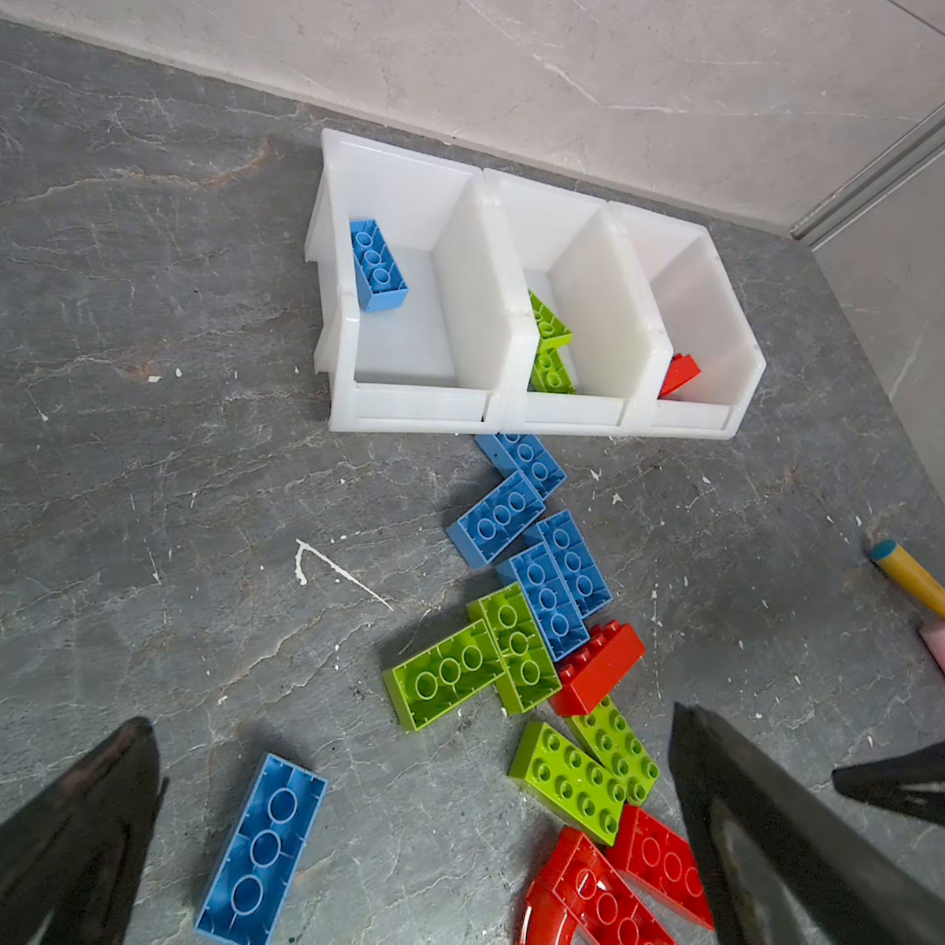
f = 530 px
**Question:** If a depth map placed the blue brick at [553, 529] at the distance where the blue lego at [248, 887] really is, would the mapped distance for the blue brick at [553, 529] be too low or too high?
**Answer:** too low

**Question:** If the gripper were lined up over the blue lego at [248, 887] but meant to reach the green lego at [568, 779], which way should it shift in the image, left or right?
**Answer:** right

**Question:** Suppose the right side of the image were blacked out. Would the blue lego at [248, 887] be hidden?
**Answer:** no

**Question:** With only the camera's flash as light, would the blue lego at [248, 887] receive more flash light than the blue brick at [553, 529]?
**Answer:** yes

